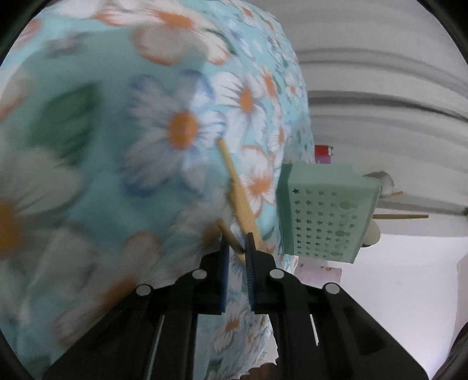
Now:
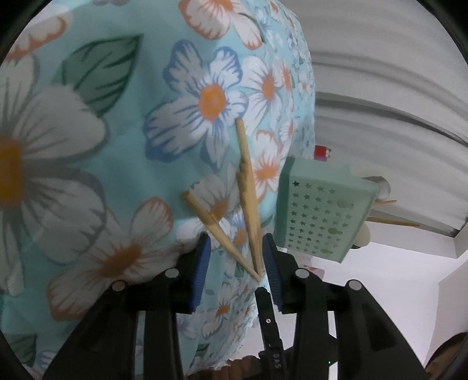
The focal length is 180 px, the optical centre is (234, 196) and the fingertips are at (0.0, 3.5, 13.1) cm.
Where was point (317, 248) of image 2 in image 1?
[327, 252]
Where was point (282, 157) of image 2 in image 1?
[276, 167]
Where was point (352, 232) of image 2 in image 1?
[360, 231]
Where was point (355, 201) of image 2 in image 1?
[358, 201]
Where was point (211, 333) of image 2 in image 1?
[224, 348]
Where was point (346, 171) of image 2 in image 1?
[347, 171]
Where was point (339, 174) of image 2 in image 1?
[339, 175]
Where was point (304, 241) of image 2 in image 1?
[313, 247]
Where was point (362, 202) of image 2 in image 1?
[366, 200]
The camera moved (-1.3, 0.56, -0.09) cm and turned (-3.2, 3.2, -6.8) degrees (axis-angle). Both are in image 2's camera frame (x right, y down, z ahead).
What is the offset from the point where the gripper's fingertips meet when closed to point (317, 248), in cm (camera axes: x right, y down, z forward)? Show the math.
In image 1: (327, 252)
Lens distortion: too large to triangulate
Depth ≈ 27.4 cm
Right of the camera ≈ 14.2 cm
Down from the camera ≈ 8.9 cm
From the fingertips = (right, down, depth) - fingertips = (14.2, 8.9, 27.4) - (0.0, 3.5, 13.1) = (14.2, 5.4, 14.3) cm
Between the fingers? no
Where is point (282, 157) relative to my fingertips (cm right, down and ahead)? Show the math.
In image 1: (276, 167)
Lens distortion: too large to triangulate
Depth ≈ 17.4 cm
Right of the camera ≈ 4.9 cm
Down from the camera ≈ -4.0 cm
From the fingertips = (right, down, depth) - fingertips = (4.9, -4.0, 17.4) - (0.0, 3.5, 13.1) = (4.9, -7.5, 4.3) cm
Between the fingers? no
